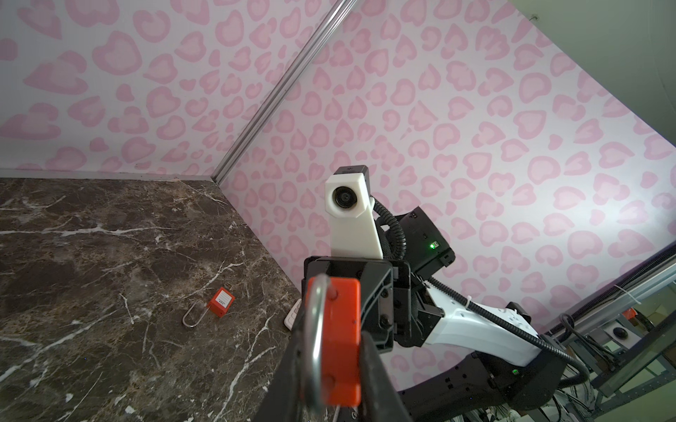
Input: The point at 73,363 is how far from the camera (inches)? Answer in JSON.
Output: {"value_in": 12.0}
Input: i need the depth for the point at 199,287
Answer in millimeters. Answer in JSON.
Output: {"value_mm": 509}
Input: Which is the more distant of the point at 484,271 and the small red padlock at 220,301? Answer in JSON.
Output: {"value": "point at 484,271"}
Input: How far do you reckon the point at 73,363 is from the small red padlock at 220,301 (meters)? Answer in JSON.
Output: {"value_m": 0.219}
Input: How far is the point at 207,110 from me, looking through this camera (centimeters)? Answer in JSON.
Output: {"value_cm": 63.7}
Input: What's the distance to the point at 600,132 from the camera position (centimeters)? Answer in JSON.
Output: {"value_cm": 58.1}
